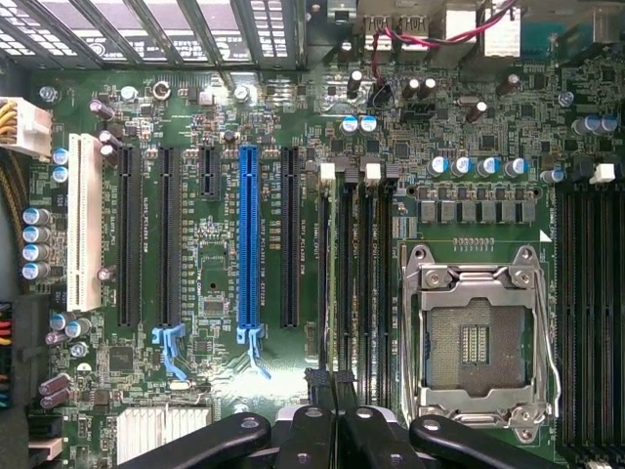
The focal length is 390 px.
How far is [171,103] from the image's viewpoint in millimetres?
199

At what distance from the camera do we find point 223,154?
0.653ft

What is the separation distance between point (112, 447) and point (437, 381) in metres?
0.17

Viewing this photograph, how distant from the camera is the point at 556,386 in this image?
0.20 m

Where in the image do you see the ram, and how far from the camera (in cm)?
[334, 292], 19.6 cm

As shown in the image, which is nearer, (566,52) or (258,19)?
(258,19)

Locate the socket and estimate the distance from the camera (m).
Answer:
[473, 337], 0.197 m

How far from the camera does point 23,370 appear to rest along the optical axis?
6.97 inches

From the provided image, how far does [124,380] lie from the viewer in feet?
0.65

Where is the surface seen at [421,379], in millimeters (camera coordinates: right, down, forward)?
(56, 72, 195)

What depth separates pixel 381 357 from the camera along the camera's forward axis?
0.20 m

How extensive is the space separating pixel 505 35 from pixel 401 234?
0.10 metres

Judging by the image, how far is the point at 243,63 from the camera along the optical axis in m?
0.20

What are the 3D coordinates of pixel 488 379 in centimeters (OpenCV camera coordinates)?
(9.1, 7.2, 19.7)

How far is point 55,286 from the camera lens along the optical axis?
0.19 meters

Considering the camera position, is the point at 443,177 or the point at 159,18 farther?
the point at 443,177

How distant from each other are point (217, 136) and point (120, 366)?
129mm

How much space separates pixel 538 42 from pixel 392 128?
87mm
